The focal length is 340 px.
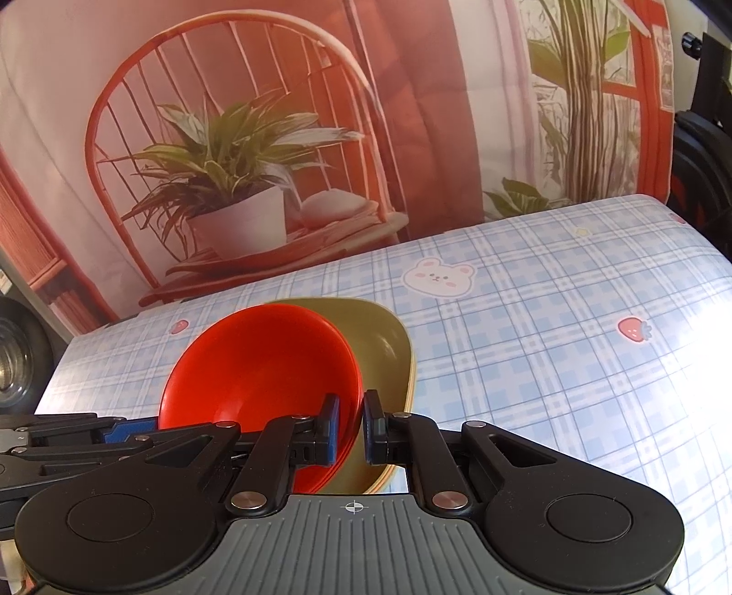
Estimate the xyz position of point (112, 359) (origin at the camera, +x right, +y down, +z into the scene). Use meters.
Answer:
(-0.323, 0.053, 0.378)

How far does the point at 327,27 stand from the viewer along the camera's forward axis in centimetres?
27.0

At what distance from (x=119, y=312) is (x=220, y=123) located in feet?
1.329

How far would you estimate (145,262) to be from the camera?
1.579 feet

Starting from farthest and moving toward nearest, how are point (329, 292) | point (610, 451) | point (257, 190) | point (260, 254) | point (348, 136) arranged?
1. point (260, 254)
2. point (257, 190)
3. point (348, 136)
4. point (329, 292)
5. point (610, 451)

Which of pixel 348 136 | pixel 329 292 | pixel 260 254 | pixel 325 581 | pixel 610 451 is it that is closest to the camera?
pixel 325 581

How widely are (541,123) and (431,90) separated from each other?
15.9 cm

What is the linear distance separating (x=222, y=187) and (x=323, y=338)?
33.3cm

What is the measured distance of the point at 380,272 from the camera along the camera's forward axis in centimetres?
33.3

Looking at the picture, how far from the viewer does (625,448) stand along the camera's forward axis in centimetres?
14.9

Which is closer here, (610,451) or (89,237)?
(610,451)

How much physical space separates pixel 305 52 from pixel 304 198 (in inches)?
7.71

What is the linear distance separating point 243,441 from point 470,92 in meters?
0.435

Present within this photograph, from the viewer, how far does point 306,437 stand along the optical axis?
0.096 metres

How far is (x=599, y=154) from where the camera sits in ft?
1.201

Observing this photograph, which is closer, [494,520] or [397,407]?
[494,520]

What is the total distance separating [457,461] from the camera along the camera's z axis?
0.083 meters

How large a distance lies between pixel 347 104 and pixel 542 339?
32.7cm

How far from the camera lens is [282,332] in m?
0.185

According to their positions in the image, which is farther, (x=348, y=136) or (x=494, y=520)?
(x=348, y=136)

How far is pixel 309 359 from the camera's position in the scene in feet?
0.600

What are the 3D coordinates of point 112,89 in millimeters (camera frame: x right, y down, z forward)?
(-301, -290, 276)

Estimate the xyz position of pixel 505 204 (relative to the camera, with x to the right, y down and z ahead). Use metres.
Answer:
(0.226, -0.168, 0.446)
